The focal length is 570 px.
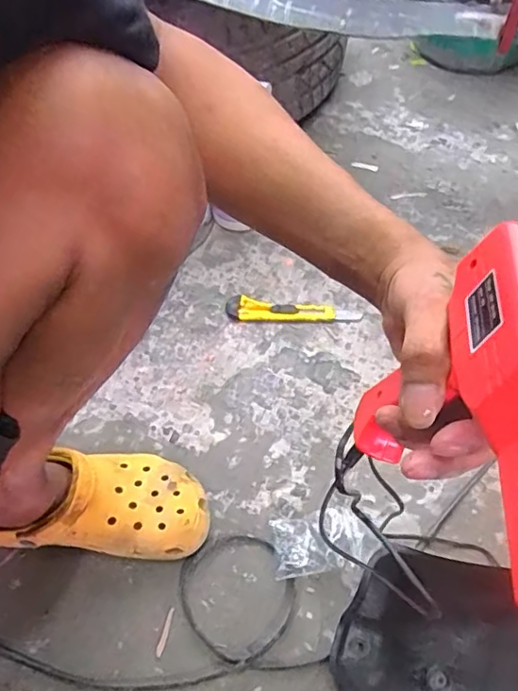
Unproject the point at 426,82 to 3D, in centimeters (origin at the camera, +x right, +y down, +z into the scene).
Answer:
(31.5, -48.9, 108.6)

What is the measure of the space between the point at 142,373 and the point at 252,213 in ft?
1.289

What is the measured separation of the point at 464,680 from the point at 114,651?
0.329 m

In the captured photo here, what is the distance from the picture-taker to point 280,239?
394 millimetres

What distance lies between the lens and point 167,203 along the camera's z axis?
0.312 m

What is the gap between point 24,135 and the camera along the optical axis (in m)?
0.283

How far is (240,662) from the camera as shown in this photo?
0.523 meters

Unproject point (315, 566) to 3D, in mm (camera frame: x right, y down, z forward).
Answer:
(57, 224, 558)

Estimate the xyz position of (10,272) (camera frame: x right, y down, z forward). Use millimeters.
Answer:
(-131, -38, 318)

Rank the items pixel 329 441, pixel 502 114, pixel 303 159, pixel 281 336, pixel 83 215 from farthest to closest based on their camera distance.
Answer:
pixel 502 114 → pixel 281 336 → pixel 329 441 → pixel 303 159 → pixel 83 215

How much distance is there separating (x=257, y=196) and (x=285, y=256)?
1.509ft

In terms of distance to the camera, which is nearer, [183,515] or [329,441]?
[183,515]

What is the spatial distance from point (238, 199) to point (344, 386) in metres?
0.360

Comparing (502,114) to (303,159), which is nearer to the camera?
(303,159)

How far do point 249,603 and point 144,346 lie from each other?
0.348 meters

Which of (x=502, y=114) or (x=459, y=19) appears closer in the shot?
(x=459, y=19)

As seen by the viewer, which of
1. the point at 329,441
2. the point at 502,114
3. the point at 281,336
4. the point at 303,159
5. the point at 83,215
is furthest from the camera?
the point at 502,114

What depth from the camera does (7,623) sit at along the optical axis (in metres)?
0.572

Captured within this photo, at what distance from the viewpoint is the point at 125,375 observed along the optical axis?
28.86 inches

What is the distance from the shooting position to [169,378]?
0.730m

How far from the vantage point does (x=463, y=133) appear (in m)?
0.983

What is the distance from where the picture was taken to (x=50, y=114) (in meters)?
0.278

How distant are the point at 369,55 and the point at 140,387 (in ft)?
2.738
